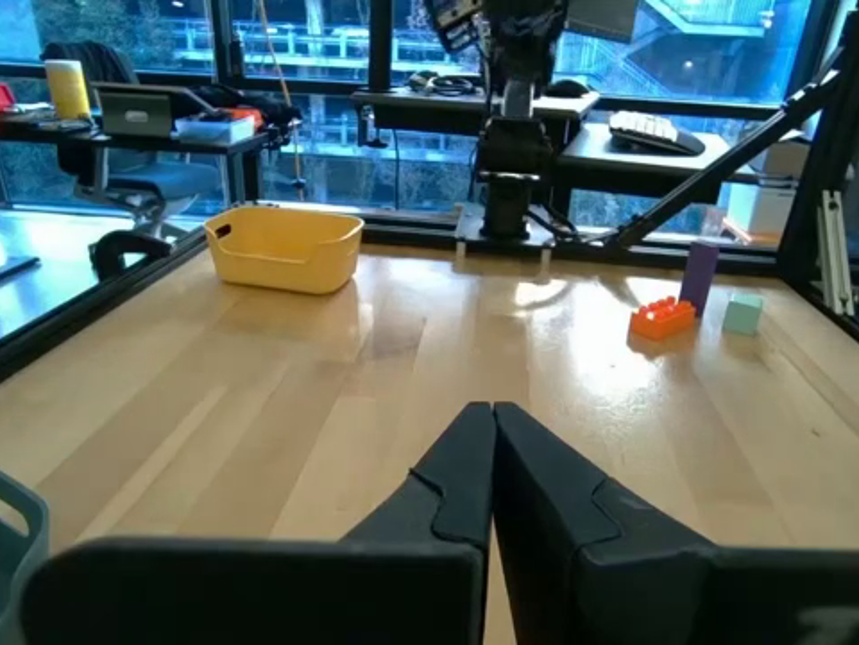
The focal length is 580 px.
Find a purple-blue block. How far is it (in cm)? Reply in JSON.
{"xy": [705, 253], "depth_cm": 59.1}
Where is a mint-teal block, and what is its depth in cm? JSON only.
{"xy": [745, 307], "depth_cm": 57.2}
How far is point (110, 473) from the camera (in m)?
0.352
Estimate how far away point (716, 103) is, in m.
3.343
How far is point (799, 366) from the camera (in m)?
0.527
